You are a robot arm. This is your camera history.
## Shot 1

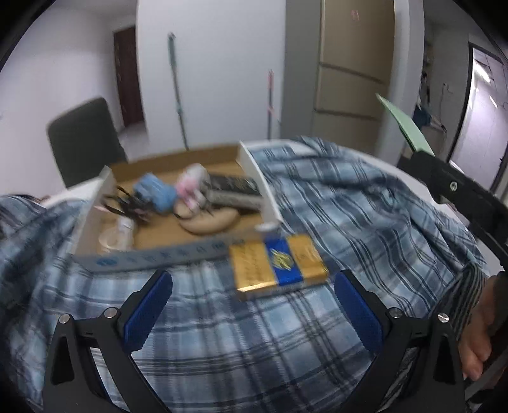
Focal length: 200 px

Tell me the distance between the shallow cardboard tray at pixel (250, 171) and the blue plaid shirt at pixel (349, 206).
0.16 metres.
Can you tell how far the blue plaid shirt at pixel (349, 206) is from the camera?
0.27 metres.
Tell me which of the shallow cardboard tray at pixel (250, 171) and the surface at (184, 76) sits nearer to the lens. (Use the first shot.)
The shallow cardboard tray at pixel (250, 171).
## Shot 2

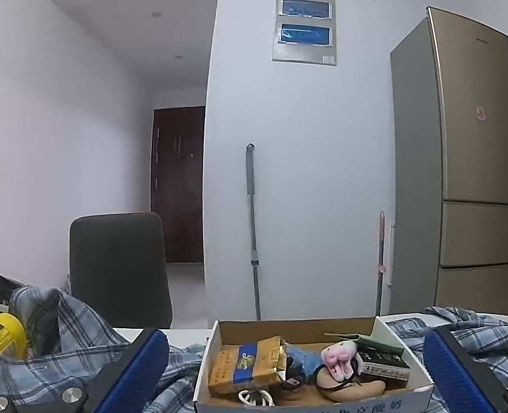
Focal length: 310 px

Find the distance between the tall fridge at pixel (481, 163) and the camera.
0.94 metres.
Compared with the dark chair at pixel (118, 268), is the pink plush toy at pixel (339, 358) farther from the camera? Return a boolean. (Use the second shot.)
False
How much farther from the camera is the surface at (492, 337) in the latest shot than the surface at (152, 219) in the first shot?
0.07 metres.
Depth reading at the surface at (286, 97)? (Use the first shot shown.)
1.15 metres.
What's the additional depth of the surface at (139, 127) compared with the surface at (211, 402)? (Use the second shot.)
3.48 metres.
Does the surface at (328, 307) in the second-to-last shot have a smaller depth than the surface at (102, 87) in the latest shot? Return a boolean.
True
